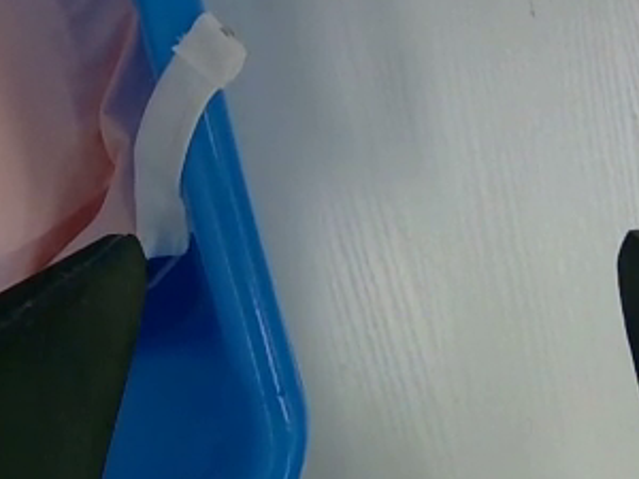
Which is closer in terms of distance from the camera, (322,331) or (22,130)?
(22,130)

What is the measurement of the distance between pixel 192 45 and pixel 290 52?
13.4cm

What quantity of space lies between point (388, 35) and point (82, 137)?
0.444 ft

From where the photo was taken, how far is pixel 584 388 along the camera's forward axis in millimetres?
386

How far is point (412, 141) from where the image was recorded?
35.8cm

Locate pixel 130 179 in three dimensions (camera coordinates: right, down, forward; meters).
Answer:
(-0.060, -0.020, 0.272)

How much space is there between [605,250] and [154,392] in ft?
0.670

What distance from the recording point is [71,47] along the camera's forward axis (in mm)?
285

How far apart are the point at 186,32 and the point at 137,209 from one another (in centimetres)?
5.9

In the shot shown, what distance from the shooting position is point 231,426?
268 mm

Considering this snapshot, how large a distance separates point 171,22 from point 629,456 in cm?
30.0

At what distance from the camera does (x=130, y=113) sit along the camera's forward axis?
11.16 inches

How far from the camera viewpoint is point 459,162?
36.0 cm

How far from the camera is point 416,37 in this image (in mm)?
347

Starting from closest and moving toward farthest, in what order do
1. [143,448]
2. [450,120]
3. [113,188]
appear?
1. [113,188]
2. [143,448]
3. [450,120]

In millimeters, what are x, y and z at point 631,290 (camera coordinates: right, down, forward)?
(54, 9, 142)

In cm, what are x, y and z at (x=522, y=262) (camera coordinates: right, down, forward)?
(9.1, 1.0, 37.1)

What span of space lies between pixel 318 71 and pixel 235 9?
4.3 cm

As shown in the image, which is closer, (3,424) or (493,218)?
(3,424)

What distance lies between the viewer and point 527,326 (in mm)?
378

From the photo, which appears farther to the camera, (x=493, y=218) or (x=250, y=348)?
(x=493, y=218)

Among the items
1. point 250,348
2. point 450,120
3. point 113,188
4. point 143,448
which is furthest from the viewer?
point 450,120

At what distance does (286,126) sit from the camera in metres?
0.355
